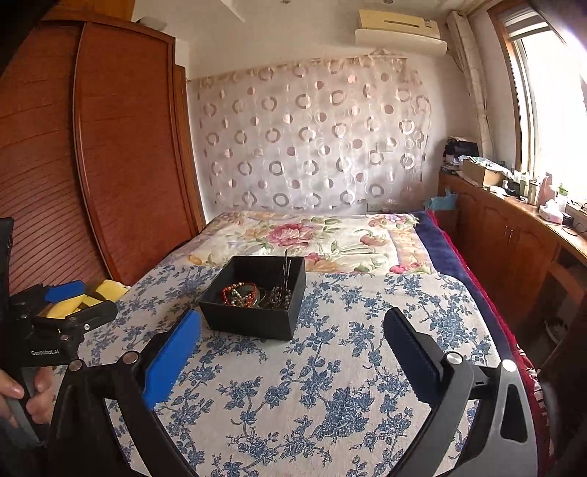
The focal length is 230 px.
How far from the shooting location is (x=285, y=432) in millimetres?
169

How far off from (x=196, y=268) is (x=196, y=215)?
1.27 meters

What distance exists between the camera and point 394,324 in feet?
0.30

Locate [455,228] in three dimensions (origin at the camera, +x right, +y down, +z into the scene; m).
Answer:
(1.357, -0.156, 1.518)

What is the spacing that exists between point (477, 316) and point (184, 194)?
5.028 ft

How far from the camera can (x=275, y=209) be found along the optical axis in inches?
89.88

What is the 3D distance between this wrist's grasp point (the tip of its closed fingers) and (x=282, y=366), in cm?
16.1

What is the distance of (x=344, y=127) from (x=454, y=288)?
189.5 centimetres

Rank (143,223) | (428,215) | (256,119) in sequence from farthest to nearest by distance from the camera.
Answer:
(256,119)
(428,215)
(143,223)

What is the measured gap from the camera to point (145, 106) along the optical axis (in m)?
0.85

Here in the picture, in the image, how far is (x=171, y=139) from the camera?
1.13 m

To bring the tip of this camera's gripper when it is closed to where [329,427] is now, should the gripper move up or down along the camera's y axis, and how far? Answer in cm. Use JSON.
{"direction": "down", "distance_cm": 14.2}

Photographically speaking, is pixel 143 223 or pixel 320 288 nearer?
pixel 320 288

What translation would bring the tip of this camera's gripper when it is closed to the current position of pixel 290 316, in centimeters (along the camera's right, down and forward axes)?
(-0.4, 4.8, 13.9)

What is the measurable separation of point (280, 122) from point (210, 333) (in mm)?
2043

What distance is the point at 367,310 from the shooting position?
1.036 ft

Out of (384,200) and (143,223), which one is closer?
(143,223)

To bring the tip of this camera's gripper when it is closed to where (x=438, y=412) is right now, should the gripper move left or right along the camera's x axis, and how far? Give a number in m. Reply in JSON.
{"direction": "right", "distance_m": 0.039}

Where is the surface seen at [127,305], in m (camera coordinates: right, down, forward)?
(-0.342, 0.120, 0.365)

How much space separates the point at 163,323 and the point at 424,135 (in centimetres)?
228.6

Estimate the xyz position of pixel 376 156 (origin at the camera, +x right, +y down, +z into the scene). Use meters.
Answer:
(0.780, -0.841, 1.867)

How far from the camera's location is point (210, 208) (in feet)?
7.85

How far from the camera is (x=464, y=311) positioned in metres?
0.27

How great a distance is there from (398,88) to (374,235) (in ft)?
4.95

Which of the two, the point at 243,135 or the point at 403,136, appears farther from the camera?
the point at 243,135

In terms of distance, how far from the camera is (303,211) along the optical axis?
2.25 m

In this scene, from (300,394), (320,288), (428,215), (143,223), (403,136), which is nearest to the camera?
(300,394)
